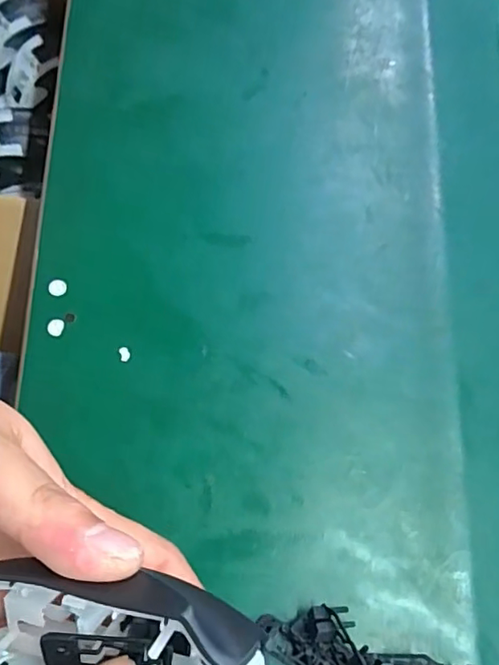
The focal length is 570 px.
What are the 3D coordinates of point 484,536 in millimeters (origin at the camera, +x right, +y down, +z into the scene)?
(124, 113, 293)

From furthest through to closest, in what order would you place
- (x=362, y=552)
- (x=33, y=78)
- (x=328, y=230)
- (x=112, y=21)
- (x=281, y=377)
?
(x=33, y=78)
(x=112, y=21)
(x=328, y=230)
(x=281, y=377)
(x=362, y=552)

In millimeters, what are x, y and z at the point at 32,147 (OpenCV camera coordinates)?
(-234, -180, 656)

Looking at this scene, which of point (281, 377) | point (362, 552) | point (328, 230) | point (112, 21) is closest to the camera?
point (362, 552)

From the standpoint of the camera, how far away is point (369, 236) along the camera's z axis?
0.380 m

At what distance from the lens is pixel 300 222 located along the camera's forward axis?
0.379 meters

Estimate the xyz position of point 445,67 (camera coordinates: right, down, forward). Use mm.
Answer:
(127, -161, 442)

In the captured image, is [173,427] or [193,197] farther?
[193,197]

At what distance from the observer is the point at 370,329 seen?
35.0cm

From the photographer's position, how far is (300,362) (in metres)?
0.336

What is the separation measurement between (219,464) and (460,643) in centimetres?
15.3

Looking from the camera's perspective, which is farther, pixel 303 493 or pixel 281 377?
pixel 281 377

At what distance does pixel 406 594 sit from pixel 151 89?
1.157 feet

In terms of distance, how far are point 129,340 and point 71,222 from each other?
0.295 ft

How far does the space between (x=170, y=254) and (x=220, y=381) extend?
0.288 ft

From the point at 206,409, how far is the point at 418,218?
179mm

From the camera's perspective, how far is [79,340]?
1.104 ft

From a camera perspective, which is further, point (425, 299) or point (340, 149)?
point (340, 149)

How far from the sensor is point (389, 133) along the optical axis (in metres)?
0.416

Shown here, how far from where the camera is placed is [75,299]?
1.141ft

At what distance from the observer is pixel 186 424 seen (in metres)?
0.314

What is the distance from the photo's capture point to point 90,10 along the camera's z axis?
18.12 inches

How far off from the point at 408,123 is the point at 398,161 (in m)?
0.033
